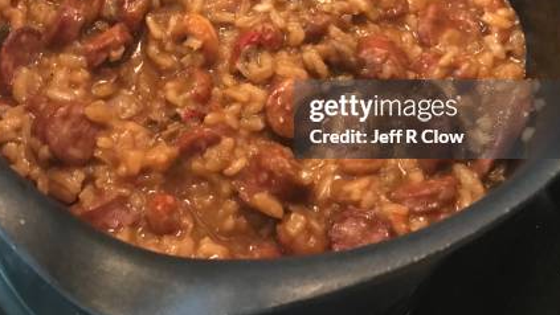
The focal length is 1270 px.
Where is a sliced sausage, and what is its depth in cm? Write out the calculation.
Position in the image: (426, 195)
Endpoints: (391, 199), (456, 189)
Apparent size = √((456 - 391)² + (199 - 189)²) = 66 px
Actual size ≈ 2.5 cm
Distance = focal length · actual size / apparent size = 1270 · 2.5 / 66 = 48.1 cm
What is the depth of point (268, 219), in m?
0.482
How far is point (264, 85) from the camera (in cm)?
50.6
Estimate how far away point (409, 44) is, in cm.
52.9
